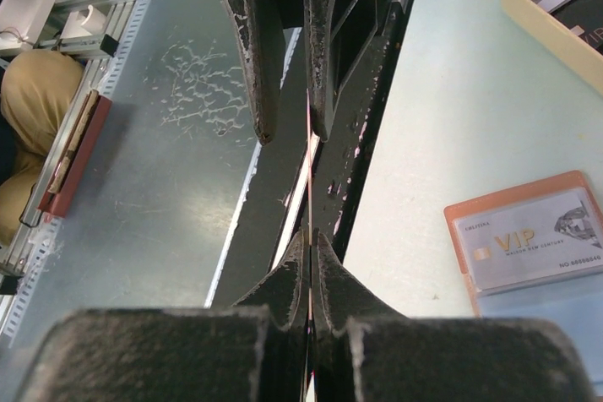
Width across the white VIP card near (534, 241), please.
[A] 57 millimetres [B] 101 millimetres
[A] 57 millimetres
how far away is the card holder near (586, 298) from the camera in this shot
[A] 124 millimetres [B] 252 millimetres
[B] 252 millimetres
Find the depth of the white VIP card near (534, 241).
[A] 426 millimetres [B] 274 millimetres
[B] 274 millimetres
